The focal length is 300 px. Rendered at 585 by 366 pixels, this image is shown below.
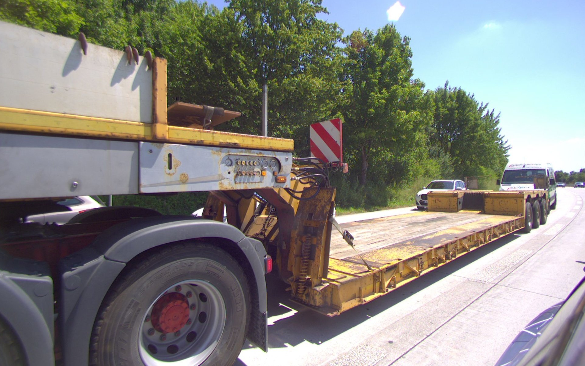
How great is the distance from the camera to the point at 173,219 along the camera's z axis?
3630 millimetres

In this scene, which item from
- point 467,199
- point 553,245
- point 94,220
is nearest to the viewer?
point 94,220

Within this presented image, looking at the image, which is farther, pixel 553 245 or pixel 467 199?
pixel 467 199

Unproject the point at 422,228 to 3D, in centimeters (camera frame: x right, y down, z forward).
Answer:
(260, 86, 609)

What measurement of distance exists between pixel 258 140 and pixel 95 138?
99.9 inches

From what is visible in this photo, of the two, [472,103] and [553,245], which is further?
[472,103]

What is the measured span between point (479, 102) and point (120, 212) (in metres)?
45.3

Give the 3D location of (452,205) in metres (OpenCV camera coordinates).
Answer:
(5.25, 0.71, 10.07)

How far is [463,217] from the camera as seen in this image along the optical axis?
7.95 meters

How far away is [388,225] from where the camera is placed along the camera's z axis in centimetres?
657

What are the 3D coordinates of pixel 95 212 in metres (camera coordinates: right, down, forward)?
(-2.09, 0.30, 3.18)

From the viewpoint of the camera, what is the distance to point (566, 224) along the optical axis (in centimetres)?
1021

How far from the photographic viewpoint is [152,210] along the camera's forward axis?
3560mm

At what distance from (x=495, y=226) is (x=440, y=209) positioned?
3.82 metres

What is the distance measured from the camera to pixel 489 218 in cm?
760

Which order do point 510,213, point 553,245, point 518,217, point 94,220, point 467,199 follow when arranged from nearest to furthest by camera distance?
1. point 94,220
2. point 553,245
3. point 518,217
4. point 510,213
5. point 467,199

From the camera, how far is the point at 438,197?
34.0 feet

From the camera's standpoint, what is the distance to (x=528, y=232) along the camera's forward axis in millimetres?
8673

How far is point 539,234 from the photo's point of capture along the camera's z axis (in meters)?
8.39

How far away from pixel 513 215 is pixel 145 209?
9.10m

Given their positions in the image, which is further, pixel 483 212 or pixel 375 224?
pixel 483 212

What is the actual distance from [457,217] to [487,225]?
5.46 ft

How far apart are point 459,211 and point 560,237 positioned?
7.88 feet
